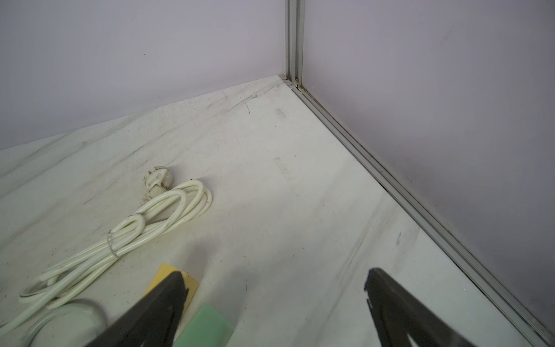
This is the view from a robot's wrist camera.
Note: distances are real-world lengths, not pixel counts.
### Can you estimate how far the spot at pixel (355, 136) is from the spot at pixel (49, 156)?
0.537m

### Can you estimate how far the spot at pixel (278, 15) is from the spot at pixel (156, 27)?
0.244m

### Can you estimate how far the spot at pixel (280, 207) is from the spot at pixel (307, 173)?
0.066m

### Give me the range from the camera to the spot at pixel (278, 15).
0.421m

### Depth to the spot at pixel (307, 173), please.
0.282m

